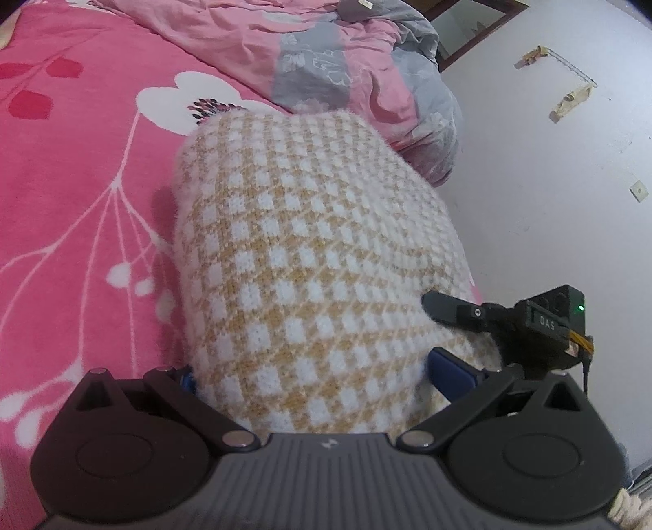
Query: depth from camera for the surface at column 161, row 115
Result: Roughly 22.7 centimeters.
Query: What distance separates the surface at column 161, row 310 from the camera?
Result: Roughly 13.5 centimeters.
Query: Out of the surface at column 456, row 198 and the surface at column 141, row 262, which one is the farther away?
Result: The surface at column 456, row 198.
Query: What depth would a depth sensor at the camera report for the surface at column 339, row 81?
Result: Roughly 45.3 centimeters.
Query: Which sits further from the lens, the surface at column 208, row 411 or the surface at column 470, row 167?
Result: The surface at column 470, row 167.
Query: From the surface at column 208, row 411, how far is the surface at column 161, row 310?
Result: Roughly 8.5 centimeters.
